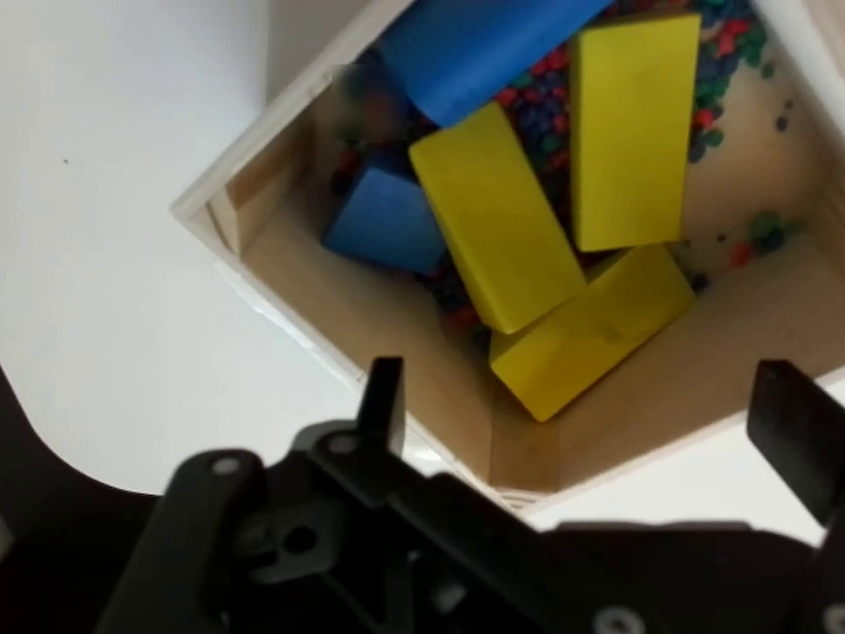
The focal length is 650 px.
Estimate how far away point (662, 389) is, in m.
0.208
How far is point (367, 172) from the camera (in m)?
0.187
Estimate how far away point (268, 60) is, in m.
0.196
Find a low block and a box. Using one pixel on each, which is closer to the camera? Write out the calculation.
Low block: at (595, 338), depth: about 22.5 cm
Box: at (810, 307), depth: about 18.3 cm
Compare the depths: 18.3 < 22.5
Answer: box
